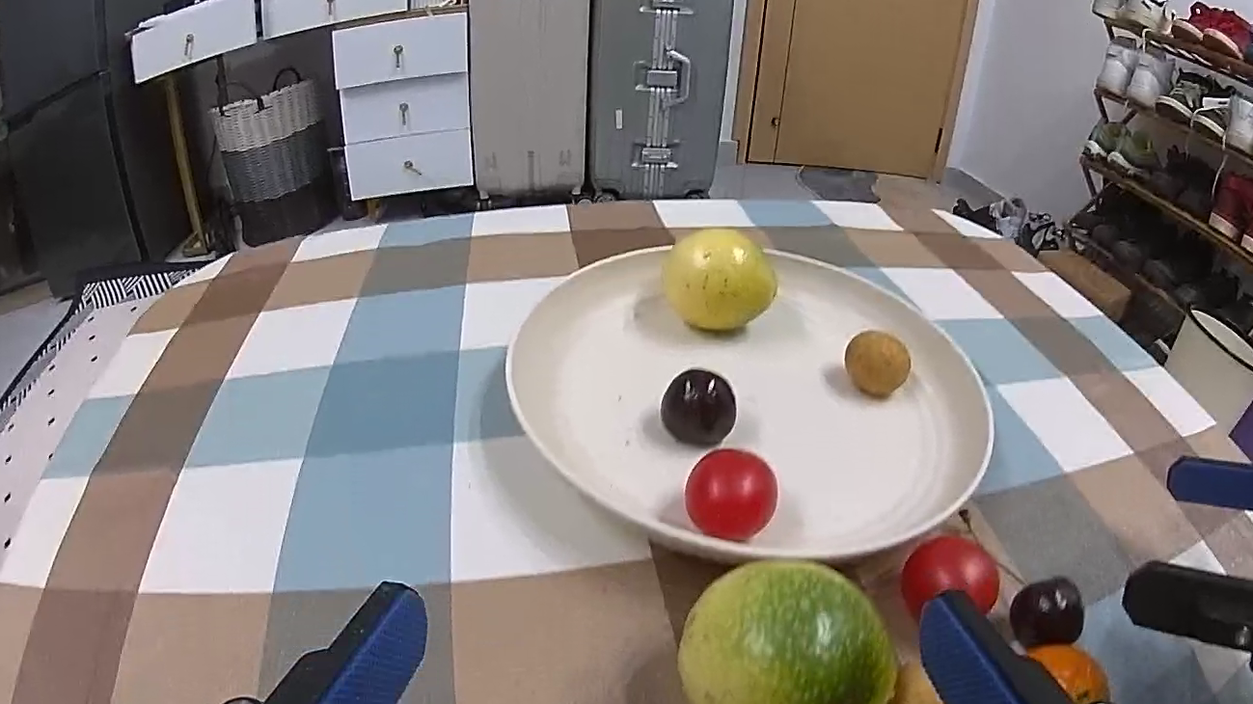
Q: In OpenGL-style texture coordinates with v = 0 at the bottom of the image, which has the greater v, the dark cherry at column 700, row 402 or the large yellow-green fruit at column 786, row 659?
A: the dark cherry
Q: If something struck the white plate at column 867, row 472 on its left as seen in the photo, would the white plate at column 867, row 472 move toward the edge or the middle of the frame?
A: the edge
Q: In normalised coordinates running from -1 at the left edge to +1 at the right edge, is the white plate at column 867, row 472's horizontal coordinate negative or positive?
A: positive
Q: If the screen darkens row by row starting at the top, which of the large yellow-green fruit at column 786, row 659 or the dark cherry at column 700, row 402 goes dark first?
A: the dark cherry
